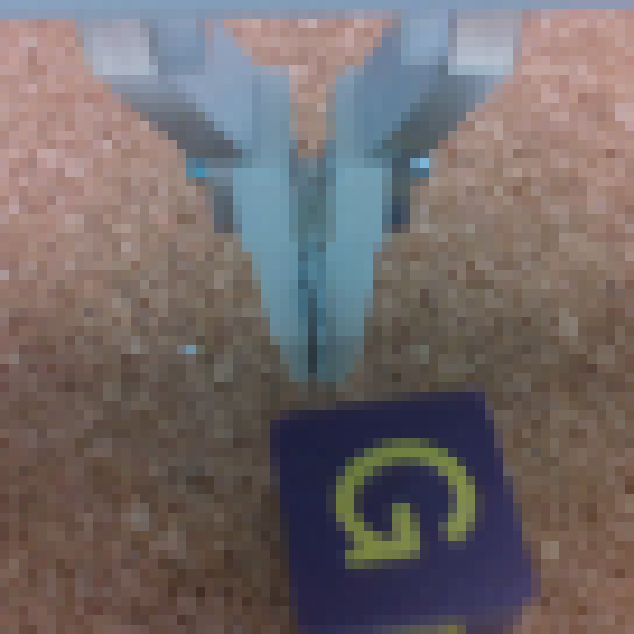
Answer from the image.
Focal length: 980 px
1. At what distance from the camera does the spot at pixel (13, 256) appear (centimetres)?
20.8 centimetres
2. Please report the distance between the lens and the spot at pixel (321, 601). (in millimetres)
138 millimetres
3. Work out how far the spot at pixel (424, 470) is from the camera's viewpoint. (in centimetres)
14.7 centimetres
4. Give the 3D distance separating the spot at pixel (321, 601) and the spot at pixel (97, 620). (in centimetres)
5.1 centimetres
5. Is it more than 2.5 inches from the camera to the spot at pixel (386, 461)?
Yes
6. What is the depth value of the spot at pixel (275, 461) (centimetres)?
14.9 centimetres
